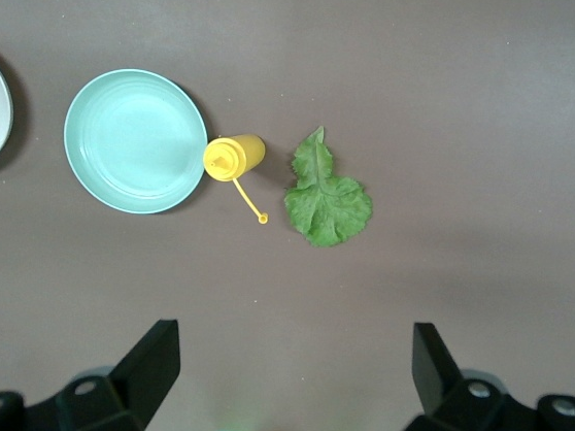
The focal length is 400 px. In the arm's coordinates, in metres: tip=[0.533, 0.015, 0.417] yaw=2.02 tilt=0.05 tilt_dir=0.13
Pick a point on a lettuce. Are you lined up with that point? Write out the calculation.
Lettuce: at (324, 196)
Spot straight below the gripper: (319, 183)
Error right in the image ≈ 0.006 m
Error up in the image ≈ -0.020 m
Image right, in the arm's axes = (cos(yaw), sin(yaw)) = (cos(2.02), sin(2.02)) = (-0.434, 0.901)
Image up, in the arm's axes = (-sin(yaw), cos(yaw)) = (-0.901, -0.434)
Move = error right × image right + error up × image up = 0.006 × (-0.434, 0.901) + (-0.020) × (-0.901, -0.434) = (0.015, 0.014) m
Goal = tip + move = (0.533, 0.015) + (0.015, 0.014) = (0.548, 0.029) m
Distance to move = √(0.015² + 0.014²) = 0.021 m
Lined up (within 0.02 m)? 0.021 ≥ 0.02, so no
